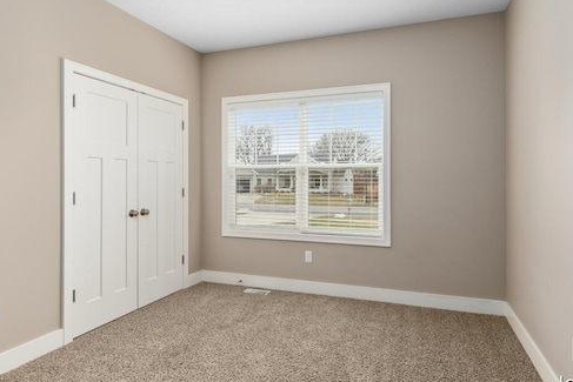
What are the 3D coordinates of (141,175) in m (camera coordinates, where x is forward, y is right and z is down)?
(3.58, -1.37, -0.15)

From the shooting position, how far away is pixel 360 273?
12.2 feet

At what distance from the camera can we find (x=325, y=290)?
152 inches

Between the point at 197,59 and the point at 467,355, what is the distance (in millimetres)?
3974

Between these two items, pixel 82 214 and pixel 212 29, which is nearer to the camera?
pixel 82 214

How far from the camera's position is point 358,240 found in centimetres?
372

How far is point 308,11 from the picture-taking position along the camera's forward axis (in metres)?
3.22

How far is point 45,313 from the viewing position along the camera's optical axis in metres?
2.75

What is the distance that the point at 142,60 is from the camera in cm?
354

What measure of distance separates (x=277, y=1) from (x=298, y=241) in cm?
236

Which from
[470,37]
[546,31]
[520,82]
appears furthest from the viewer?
[470,37]

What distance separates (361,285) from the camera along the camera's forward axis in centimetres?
371

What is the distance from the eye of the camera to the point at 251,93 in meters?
4.15

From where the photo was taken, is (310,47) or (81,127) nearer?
(81,127)

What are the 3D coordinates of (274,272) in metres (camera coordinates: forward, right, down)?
(4.11, -0.12, 0.89)

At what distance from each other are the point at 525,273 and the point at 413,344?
96 centimetres

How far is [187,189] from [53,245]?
1.57 meters

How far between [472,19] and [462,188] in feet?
5.10

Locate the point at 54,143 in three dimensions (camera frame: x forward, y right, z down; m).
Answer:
(2.78, -1.68, -0.35)

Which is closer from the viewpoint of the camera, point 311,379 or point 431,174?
point 311,379

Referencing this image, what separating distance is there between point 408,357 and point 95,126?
2.98 metres

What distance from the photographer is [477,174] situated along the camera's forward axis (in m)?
3.23

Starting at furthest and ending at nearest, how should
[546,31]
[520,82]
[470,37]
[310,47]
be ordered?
[310,47] > [470,37] > [520,82] > [546,31]
